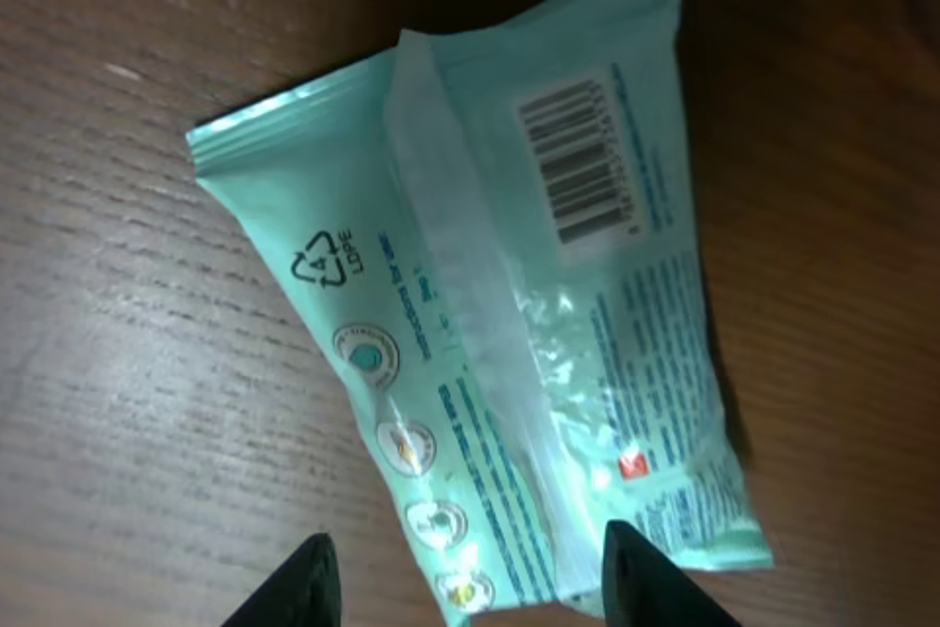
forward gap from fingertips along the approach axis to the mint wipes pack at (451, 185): 3.2 centimeters.
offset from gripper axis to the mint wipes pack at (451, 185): Left 0.1 centimeters, up 5.3 centimeters.
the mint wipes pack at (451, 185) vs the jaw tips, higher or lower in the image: Higher.
